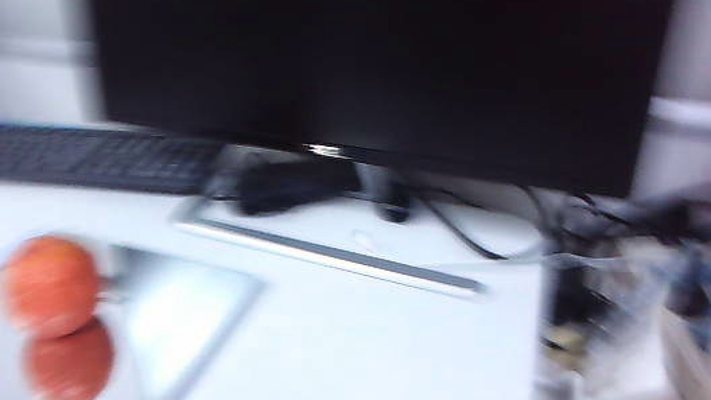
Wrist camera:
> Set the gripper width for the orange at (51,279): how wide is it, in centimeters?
7.1
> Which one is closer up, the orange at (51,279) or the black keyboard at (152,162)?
orange
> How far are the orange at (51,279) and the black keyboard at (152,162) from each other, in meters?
0.285
